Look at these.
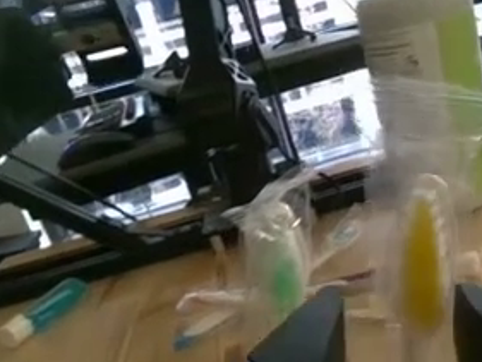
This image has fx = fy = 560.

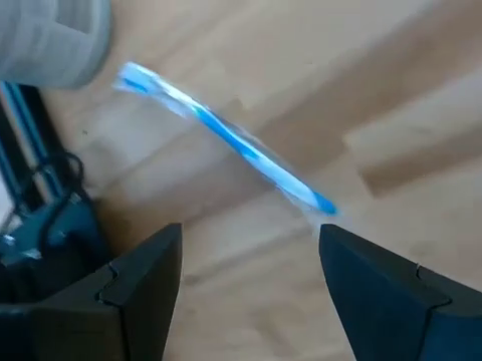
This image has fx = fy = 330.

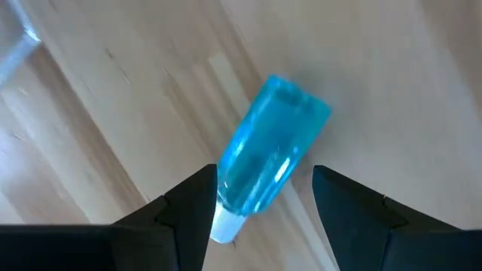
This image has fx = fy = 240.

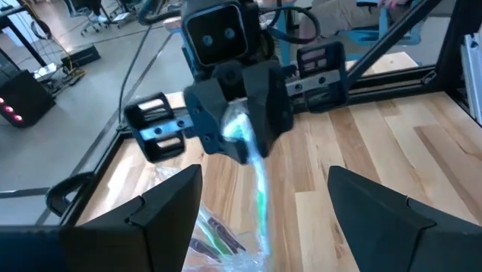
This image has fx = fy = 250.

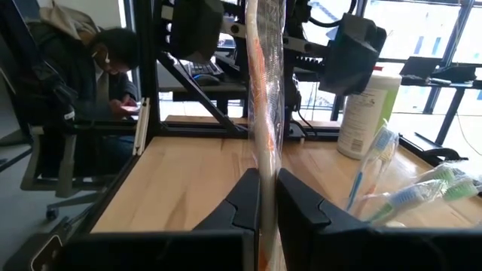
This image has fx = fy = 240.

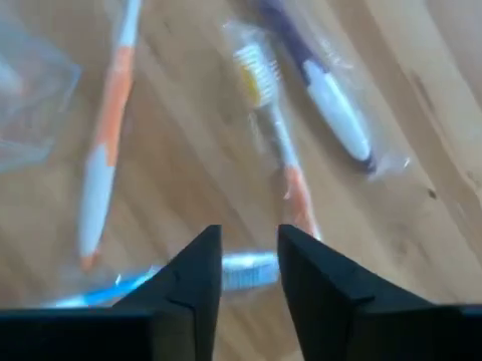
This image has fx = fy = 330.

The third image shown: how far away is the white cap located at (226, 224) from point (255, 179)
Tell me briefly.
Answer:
~3.2 centimeters
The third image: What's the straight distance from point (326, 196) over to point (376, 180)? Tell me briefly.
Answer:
Looks like 6.7 centimeters.
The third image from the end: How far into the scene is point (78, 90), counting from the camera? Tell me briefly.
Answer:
Its depth is about 342.5 centimeters.
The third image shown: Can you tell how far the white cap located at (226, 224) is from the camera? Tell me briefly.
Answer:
Looks like 13.2 centimeters.
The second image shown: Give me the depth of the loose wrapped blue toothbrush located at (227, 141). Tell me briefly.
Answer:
Depth: 23.6 centimeters.
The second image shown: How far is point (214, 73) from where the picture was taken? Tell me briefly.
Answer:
I'd estimate 23.8 centimeters.
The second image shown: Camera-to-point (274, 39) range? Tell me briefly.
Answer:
The camera is 21.9 centimeters from point (274, 39).
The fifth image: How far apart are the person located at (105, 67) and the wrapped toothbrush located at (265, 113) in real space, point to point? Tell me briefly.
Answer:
About 125.8 centimeters.
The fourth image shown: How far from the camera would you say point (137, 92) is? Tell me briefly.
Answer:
Roughly 283.1 centimeters from the viewpoint.
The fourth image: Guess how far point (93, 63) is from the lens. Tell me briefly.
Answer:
Looks like 405.6 centimeters.
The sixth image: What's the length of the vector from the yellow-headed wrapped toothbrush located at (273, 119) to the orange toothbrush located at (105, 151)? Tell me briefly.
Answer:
About 9.0 centimeters.
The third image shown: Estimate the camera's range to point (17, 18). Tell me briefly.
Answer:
It's 13.6 centimeters away.
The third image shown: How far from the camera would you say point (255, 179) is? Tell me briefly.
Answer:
It's 12.2 centimeters away.
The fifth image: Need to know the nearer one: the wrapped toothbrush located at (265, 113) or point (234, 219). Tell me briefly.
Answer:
Going with point (234, 219).
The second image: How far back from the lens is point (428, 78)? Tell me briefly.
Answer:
Approximately 19.2 centimeters.
